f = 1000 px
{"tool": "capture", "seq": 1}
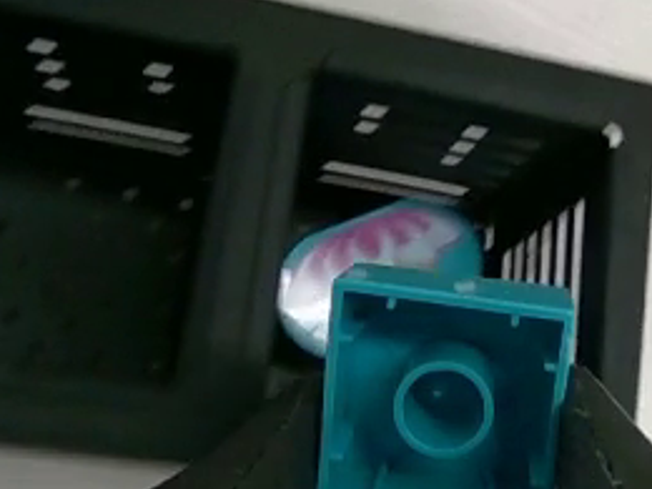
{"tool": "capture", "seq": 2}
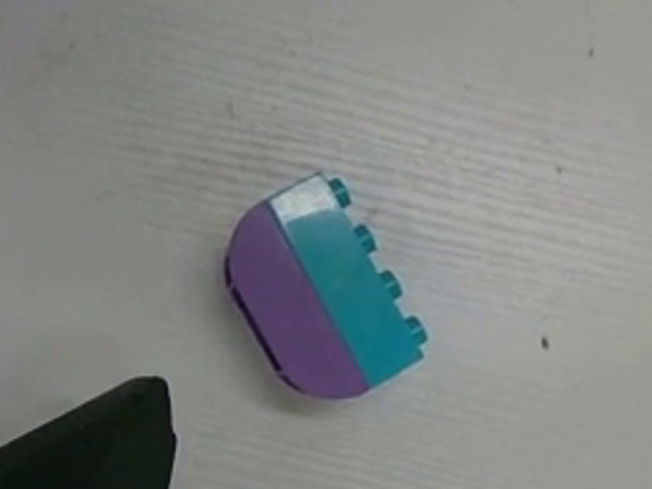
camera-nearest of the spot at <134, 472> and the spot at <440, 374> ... The spot at <134, 472>.
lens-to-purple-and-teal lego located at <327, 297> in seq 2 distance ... 292 mm.
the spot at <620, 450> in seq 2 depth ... 330 mm.
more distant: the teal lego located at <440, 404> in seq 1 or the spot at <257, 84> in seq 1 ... The spot at <257, 84> in seq 1.
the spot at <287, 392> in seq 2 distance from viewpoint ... 319 mm.
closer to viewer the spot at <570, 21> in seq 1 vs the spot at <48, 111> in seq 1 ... The spot at <48, 111> in seq 1.
